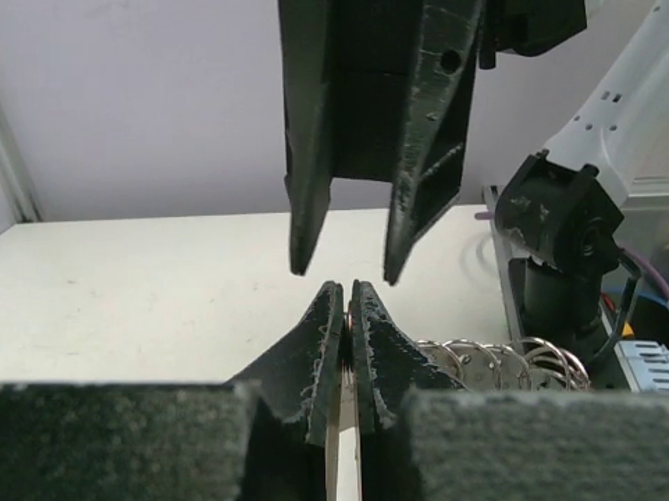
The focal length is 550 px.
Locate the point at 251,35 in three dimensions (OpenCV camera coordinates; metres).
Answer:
(-0.107, -0.278, 0.694)

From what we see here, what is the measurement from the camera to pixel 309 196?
190mm

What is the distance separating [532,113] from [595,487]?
74.4 cm

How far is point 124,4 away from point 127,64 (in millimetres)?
78

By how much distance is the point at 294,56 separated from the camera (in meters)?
0.200

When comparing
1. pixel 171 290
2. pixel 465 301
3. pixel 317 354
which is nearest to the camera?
pixel 317 354

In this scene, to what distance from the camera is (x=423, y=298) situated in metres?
0.545

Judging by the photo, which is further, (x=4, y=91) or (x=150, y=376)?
(x=4, y=91)

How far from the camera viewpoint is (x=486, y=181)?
0.763 metres

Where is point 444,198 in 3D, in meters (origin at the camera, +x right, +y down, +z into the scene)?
(0.046, -0.022, 0.226)

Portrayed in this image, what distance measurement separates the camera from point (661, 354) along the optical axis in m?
0.443

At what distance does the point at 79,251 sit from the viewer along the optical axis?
2.388ft

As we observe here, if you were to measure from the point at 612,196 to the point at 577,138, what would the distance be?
0.052 metres

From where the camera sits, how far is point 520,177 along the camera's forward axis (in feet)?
1.430

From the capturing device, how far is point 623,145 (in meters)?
0.397

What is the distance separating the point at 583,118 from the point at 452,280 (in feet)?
0.698

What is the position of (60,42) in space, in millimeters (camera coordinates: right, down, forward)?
(-376, -286, 742)

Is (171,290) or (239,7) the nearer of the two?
(171,290)

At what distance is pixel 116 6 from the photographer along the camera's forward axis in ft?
2.309

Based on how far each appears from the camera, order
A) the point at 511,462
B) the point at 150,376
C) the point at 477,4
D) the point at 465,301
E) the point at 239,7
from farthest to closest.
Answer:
1. the point at 239,7
2. the point at 465,301
3. the point at 150,376
4. the point at 477,4
5. the point at 511,462

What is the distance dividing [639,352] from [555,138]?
0.628ft

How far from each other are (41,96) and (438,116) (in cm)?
77.6

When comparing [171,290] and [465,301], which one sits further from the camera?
[171,290]
